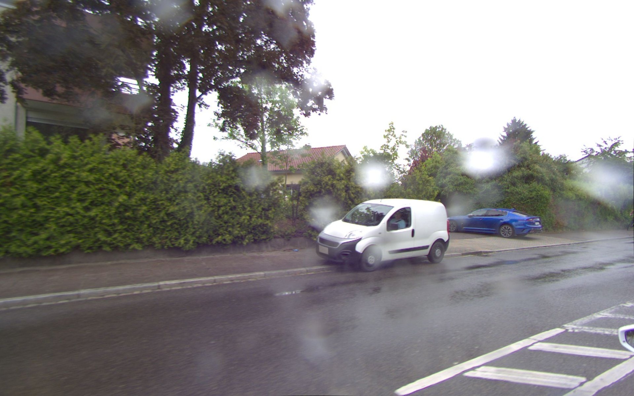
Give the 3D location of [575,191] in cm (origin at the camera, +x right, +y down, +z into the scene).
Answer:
(1631, -57, 2075)

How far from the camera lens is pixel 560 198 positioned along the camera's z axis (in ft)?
65.0

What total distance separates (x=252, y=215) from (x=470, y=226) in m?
12.8

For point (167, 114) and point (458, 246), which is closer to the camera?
point (167, 114)

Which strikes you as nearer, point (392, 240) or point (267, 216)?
point (392, 240)

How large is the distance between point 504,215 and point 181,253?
48.9 ft

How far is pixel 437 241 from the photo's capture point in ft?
30.1

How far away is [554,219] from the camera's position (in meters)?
20.0

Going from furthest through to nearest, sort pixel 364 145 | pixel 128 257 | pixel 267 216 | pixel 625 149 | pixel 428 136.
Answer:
pixel 428 136
pixel 625 149
pixel 364 145
pixel 267 216
pixel 128 257

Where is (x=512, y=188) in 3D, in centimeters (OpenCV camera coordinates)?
(1097, -65, 1844)

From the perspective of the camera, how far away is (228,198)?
30.2ft

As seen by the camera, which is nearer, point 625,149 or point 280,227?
point 280,227

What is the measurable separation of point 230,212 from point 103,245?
10.2 feet

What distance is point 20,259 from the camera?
280 inches

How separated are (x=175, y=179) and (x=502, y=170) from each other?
59.3 feet

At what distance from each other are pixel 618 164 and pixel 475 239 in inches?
1148

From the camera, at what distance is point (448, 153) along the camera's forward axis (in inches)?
837

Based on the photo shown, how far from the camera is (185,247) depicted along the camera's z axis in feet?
29.0

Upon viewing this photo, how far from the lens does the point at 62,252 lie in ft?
24.7

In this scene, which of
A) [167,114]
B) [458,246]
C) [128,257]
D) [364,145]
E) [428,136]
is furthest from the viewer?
[428,136]

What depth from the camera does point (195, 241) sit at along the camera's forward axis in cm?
885

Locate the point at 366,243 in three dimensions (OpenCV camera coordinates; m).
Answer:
(1.16, 1.02, 8.04)

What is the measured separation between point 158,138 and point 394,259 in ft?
28.4
